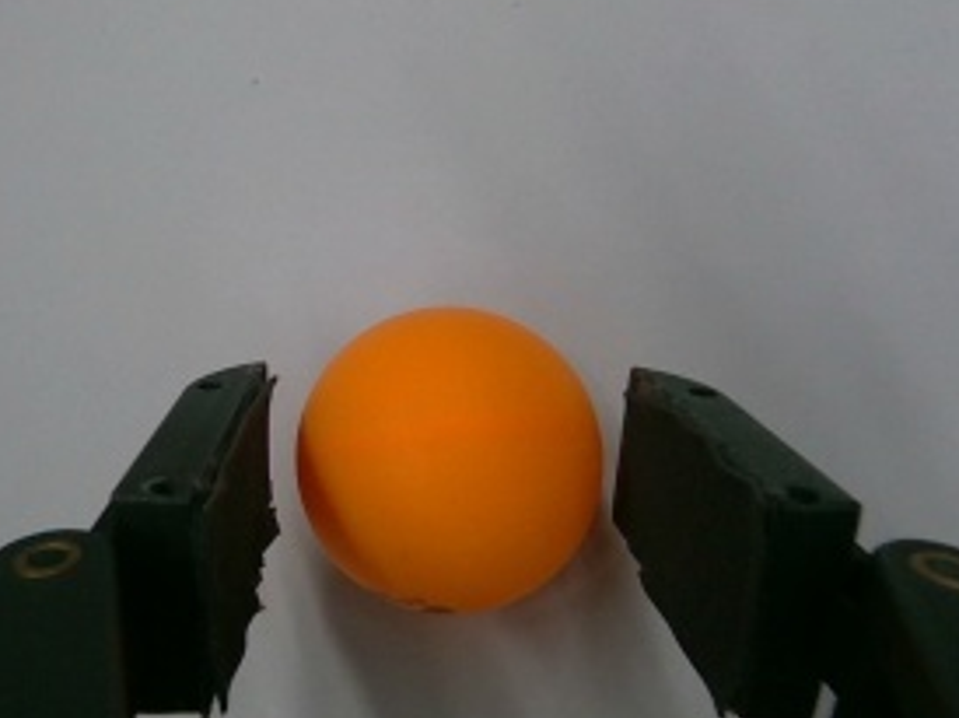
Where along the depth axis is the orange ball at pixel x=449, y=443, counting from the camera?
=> about 3.1 in
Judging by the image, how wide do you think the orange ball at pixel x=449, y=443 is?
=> about 1.4 in
